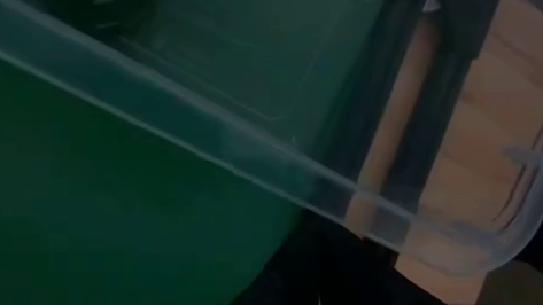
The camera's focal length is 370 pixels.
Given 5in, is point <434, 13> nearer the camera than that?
No.

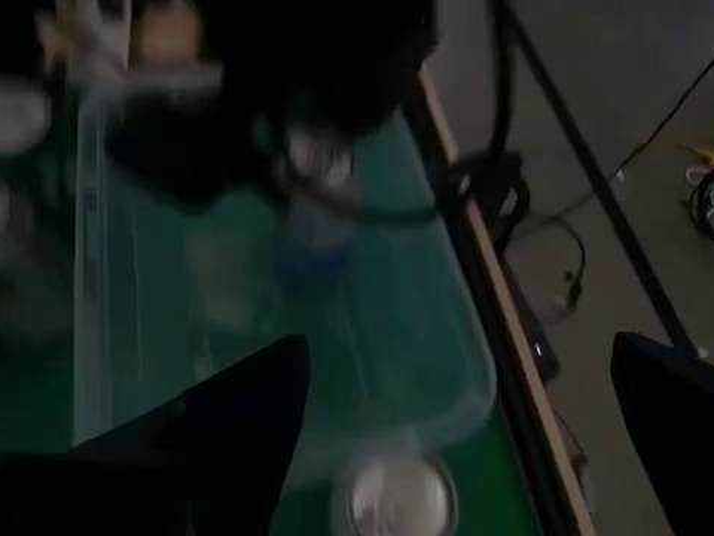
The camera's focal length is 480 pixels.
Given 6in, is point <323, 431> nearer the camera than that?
No.

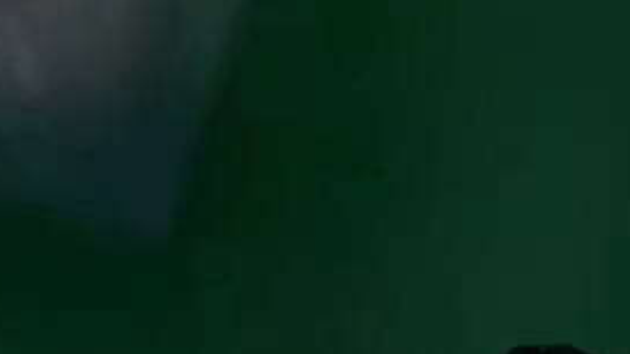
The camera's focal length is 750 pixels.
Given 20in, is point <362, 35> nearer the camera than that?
Yes.

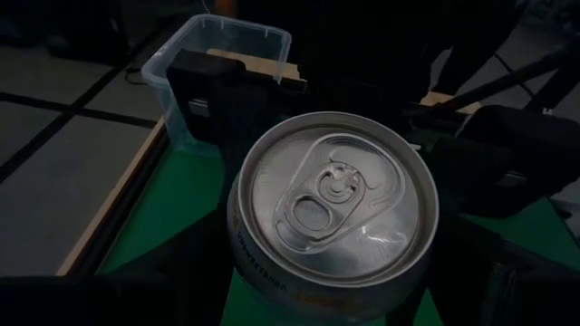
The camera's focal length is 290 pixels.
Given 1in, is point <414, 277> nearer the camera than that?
No.

